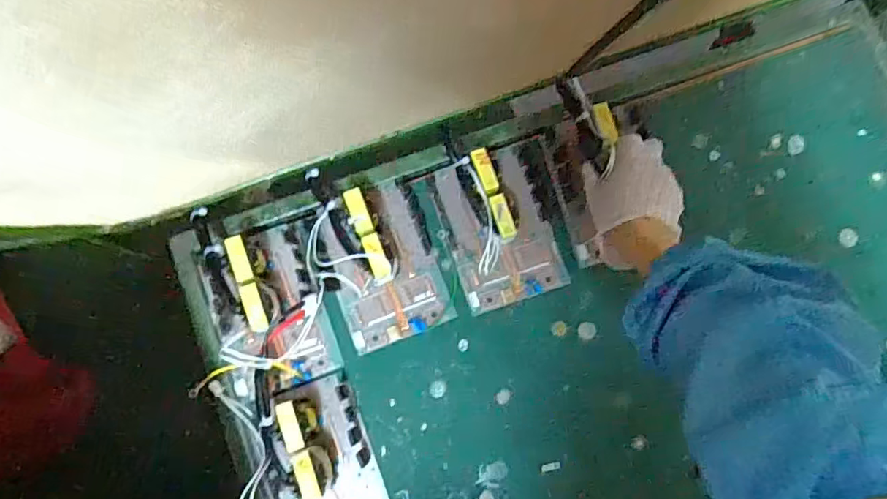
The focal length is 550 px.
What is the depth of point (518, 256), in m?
0.548
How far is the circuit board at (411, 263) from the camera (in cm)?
56.7
